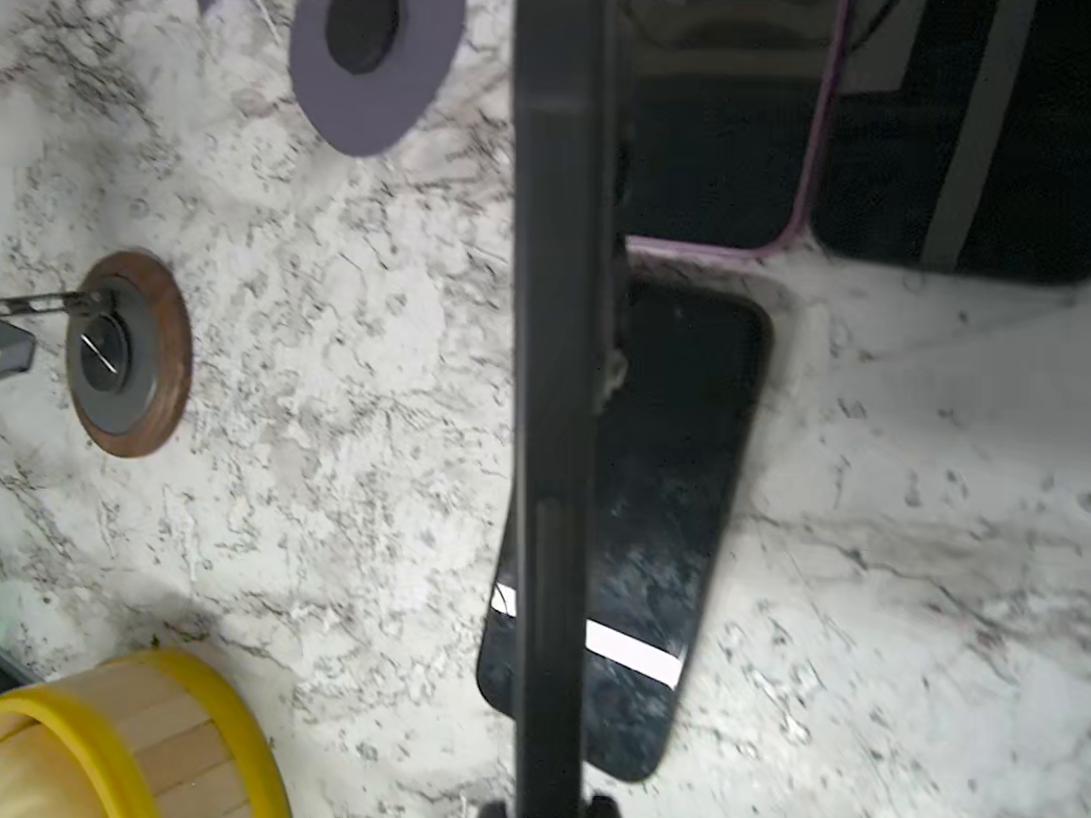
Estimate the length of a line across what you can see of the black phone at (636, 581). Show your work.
Real size ~ 14.4 cm
Edges: (594, 765), (705, 291)
Size in the image = sqrt((705 - 594)**2 + (765 - 291)**2) = 487 px
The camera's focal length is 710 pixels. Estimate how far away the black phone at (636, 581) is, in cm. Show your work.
Distance from the camera = focal length * real size / size in the image = 710 * 14.4 / 487 = 21.0 cm
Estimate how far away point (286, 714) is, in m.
0.309
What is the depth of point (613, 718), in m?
0.225
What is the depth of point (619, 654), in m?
0.223
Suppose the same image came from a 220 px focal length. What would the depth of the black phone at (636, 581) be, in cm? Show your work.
Distance from the camera = focal length * real size / size in the image = 220 * 14.4 / 487 = 6.5 cm
